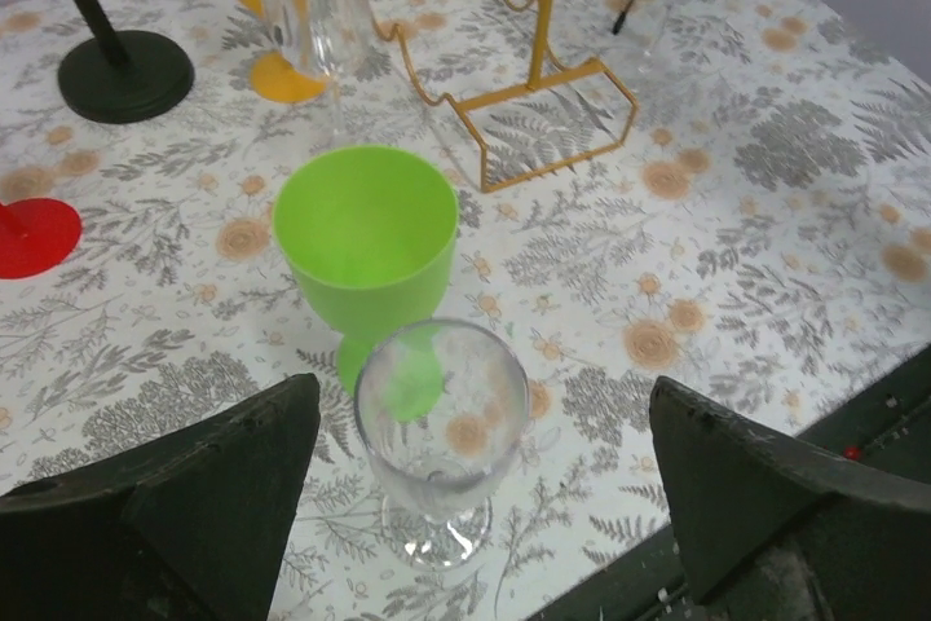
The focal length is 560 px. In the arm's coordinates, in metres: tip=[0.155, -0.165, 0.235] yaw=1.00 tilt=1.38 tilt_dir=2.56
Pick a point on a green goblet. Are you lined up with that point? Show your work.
Green goblet: pixel (366, 212)
Going straight down, the gripper lands at: (451, 523)
Gap right in the image ≈ -0.054 m
Gap up in the image ≈ 0.139 m
Image right, in the arm's axes = (cos(yaw), sin(yaw)) = (cos(1.00), sin(1.00)) = (0.540, 0.841)
Image up, in the arm's axes = (-sin(yaw), cos(yaw)) = (-0.841, 0.540)
Move = gap right × image right + gap up × image up = -0.054 × (0.540, 0.841) + 0.139 × (-0.841, 0.540) = (-0.146, 0.030) m
Goal = tip + move = (0.155, -0.165) + (-0.146, 0.030) = (0.009, -0.135) m
Distance to move = √((-0.146)² + 0.030²) = 0.149 m
Lined up (within 0.02 m)? 0.149 ≥ 0.02, so no
